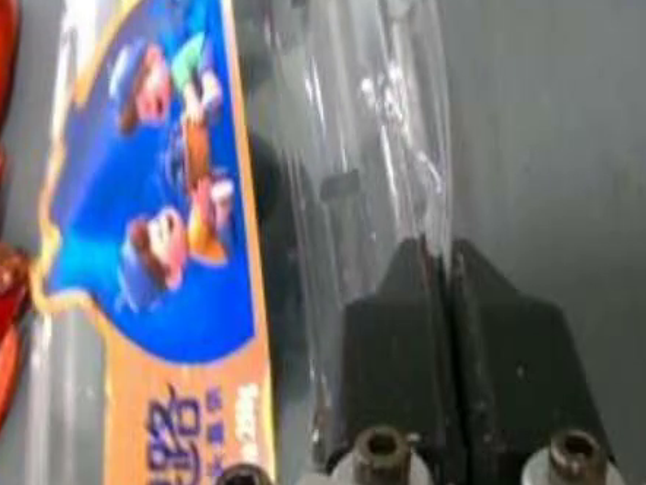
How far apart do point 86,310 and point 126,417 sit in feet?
0.066

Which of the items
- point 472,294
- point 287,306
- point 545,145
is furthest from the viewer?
point 287,306

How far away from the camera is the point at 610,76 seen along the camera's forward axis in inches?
5.26

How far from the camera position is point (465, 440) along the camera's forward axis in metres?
0.099

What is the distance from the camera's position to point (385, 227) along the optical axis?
152 mm

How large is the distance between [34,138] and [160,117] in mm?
145

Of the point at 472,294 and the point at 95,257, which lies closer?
the point at 472,294

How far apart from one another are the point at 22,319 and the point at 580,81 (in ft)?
0.672

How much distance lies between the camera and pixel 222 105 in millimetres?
156

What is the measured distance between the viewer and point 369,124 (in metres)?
0.159

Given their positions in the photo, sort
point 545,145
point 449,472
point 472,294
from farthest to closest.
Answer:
point 545,145 → point 472,294 → point 449,472

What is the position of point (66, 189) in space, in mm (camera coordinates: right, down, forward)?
(-58, -9, 164)

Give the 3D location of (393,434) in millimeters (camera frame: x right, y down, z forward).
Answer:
(9, 18, 89)

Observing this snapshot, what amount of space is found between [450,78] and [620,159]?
0.042 m

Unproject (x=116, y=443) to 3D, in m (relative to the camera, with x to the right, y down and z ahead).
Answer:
(-0.042, 0.031, 0.146)

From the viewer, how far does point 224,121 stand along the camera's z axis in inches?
6.10

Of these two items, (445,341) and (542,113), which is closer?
(445,341)

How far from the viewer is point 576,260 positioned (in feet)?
0.429

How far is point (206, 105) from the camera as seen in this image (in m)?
0.157

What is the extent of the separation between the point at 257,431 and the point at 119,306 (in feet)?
0.119

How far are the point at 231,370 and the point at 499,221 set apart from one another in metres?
0.059

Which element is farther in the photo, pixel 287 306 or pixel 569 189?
pixel 287 306

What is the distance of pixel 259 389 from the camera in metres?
0.142
